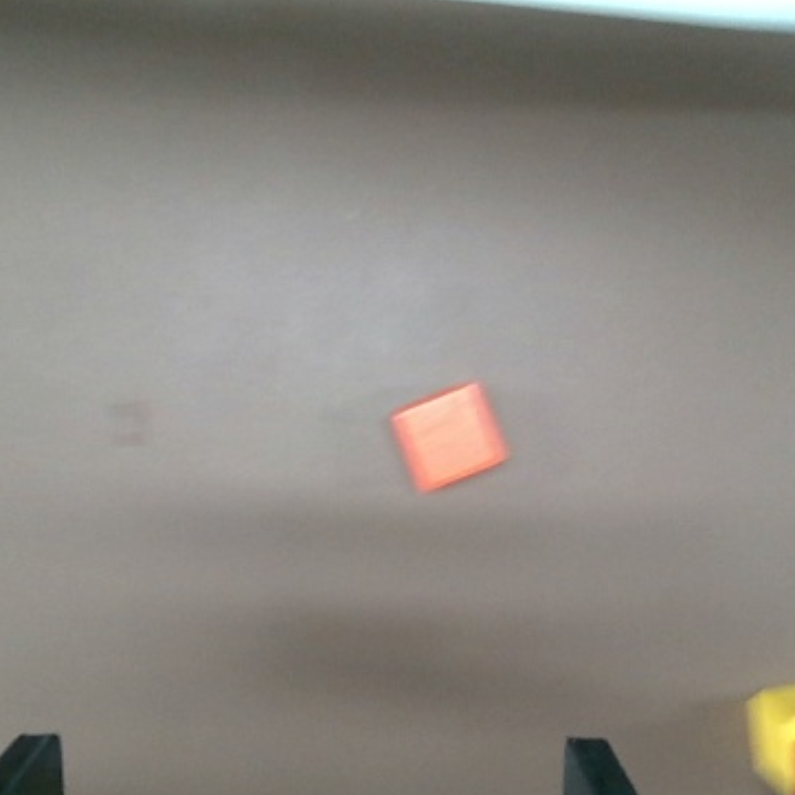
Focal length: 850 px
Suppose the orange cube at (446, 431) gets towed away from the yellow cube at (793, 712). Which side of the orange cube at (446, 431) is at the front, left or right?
left
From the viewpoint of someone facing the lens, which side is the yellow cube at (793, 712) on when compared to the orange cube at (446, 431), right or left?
left
